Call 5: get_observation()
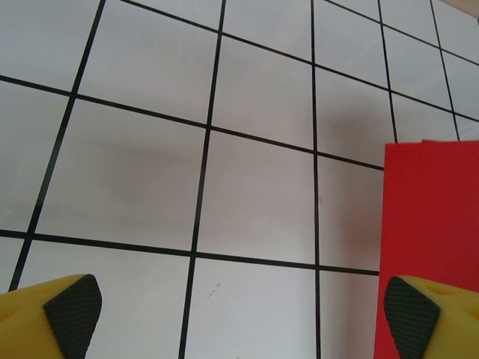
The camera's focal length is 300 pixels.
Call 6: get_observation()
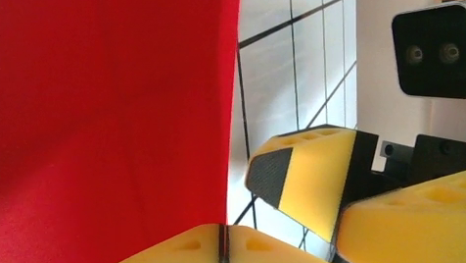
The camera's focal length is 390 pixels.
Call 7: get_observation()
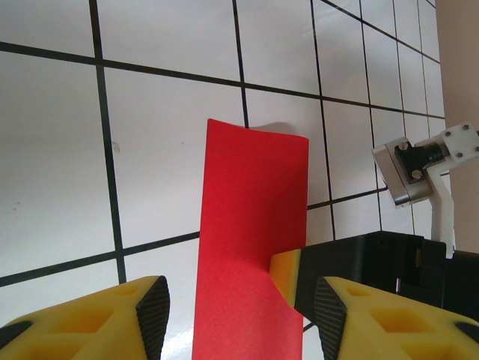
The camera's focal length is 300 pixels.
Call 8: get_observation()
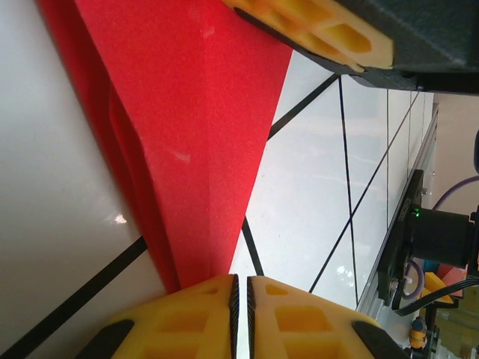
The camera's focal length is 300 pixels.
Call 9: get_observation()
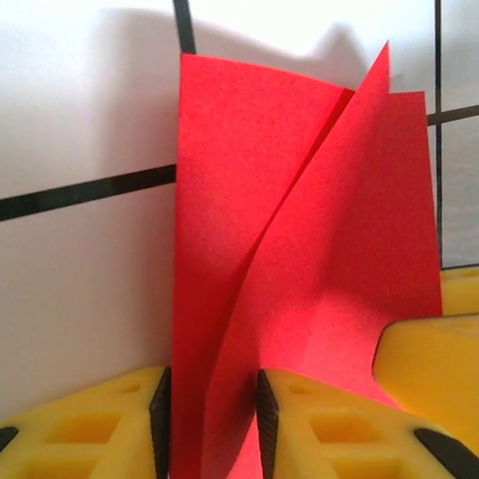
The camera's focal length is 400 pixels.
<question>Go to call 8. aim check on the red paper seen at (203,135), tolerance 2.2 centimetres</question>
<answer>Nope.</answer>
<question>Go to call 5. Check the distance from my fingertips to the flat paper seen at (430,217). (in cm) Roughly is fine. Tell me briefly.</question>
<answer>About 14 centimetres straight-line.</answer>
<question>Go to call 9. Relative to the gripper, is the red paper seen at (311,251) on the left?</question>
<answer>Nope.</answer>
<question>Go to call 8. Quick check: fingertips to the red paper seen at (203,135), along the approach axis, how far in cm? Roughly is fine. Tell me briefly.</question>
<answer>The red paper seen at (203,135): 1 centimetre.</answer>
